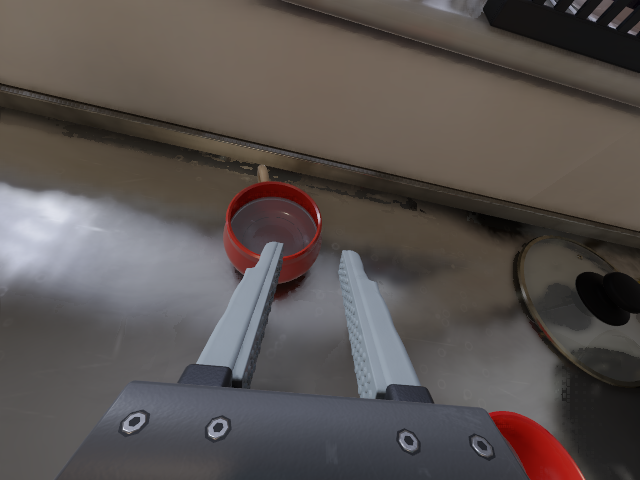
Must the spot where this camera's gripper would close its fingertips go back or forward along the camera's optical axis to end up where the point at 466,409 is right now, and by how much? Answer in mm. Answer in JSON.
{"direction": "back", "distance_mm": 109}

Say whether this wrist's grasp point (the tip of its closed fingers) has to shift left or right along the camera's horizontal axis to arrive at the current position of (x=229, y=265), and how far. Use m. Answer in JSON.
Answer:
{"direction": "left", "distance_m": 0.098}

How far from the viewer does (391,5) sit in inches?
7.83

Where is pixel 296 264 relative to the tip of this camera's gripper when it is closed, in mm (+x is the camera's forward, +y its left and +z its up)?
(79, 17, -12)

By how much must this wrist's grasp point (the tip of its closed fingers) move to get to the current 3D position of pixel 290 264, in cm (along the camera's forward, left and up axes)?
(7.4, 2.2, -1.1)

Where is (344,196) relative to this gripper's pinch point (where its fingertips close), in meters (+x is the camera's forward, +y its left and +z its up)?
(0.207, -0.041, 0.075)

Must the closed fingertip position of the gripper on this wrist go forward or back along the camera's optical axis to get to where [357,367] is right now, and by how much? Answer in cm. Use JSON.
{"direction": "back", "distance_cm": 7.2}

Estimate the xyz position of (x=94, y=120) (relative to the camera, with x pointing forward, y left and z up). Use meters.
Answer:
(0.334, 0.293, 0.155)

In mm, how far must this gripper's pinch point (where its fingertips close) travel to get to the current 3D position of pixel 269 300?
58

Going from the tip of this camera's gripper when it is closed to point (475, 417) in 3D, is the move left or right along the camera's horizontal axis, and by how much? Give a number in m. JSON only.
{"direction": "right", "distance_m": 0.040}

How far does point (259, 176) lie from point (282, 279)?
0.130 m

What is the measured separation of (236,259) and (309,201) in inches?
3.70

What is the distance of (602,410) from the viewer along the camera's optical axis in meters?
0.299

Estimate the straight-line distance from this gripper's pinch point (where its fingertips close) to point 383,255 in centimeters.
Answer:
19.4

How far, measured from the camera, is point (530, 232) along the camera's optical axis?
0.415 m

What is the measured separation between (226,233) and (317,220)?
9.0 centimetres

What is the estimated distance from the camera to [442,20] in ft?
0.668

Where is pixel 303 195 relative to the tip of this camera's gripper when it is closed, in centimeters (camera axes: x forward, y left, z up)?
(10.4, 1.2, 5.9)

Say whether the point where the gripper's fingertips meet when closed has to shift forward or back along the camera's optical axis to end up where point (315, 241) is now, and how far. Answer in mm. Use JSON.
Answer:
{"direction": "forward", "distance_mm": 78}

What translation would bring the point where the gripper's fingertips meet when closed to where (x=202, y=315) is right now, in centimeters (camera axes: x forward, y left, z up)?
(9.5, 11.5, -6.5)
